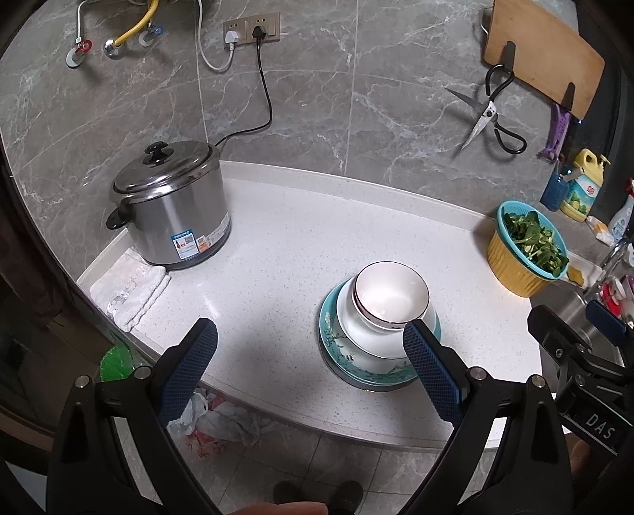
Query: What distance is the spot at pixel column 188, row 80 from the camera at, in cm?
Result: 51.9 centimeters
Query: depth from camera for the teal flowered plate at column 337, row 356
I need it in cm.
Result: 33.4 centimeters
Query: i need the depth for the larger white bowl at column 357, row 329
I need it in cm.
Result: 33.1 centimeters
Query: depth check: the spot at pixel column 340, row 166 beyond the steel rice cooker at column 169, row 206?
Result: Yep
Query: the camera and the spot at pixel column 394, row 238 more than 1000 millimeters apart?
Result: Nope
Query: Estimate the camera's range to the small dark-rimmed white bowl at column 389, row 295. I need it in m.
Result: 0.364 meters
